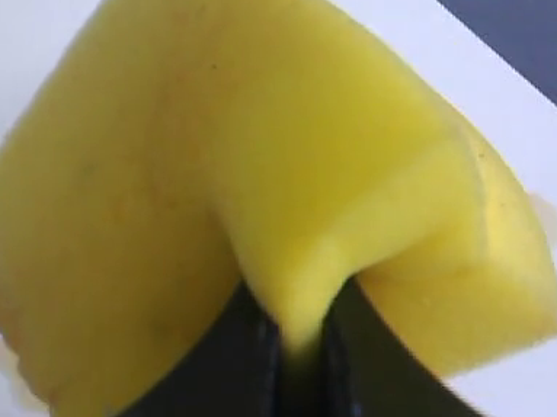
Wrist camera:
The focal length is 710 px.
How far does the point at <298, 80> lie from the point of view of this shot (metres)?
0.113 metres.
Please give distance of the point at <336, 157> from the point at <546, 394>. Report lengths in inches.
11.1 inches.
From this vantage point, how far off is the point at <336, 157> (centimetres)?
10.5 centimetres.
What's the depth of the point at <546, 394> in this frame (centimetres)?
34.3 centimetres.
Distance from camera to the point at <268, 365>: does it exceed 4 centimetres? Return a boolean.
True
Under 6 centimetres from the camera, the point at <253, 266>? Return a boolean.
False
